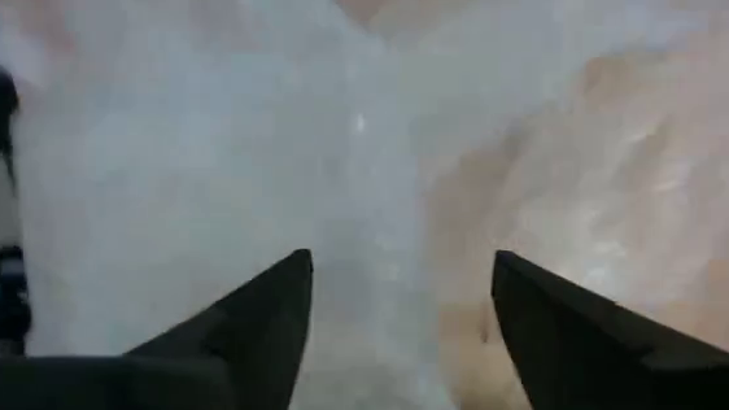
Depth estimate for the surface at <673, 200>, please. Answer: 17.5 cm
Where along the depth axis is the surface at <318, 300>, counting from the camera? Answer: 21.7 cm
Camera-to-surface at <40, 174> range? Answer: 24.1 cm
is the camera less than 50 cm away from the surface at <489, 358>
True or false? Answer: true
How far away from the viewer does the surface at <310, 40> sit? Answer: 18.6 cm
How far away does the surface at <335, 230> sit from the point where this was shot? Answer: 20.8 cm
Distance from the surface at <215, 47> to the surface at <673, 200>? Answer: 21.5 cm
